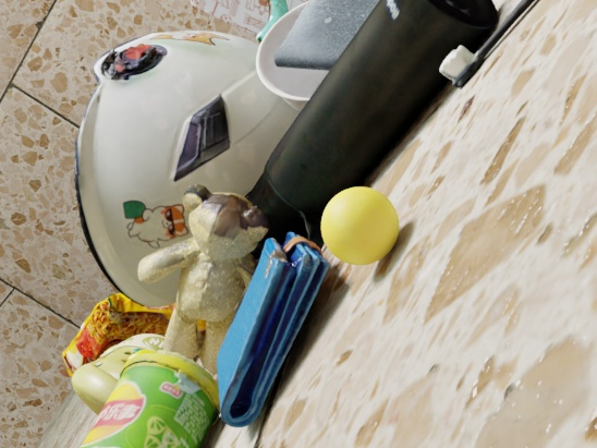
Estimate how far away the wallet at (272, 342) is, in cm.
61.1
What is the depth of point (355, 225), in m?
0.495
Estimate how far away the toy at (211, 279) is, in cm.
72.0
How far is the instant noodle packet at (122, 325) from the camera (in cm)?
95.8
